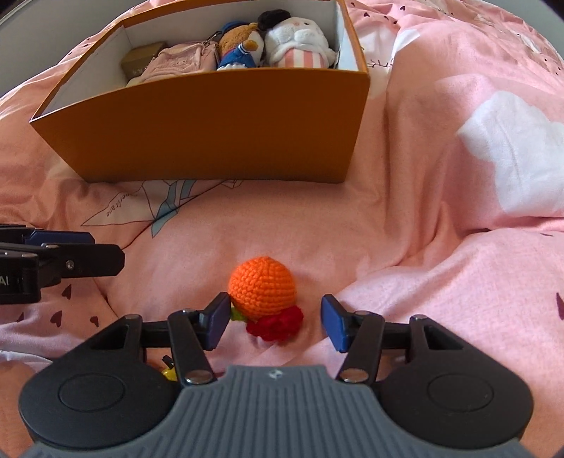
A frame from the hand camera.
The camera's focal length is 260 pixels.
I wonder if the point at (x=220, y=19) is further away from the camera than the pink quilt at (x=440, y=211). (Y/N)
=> Y
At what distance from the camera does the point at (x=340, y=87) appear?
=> 13.2 centimetres
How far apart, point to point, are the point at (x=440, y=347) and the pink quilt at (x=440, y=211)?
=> 15.0 centimetres
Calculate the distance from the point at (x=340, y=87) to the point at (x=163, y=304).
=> 19.6 centimetres
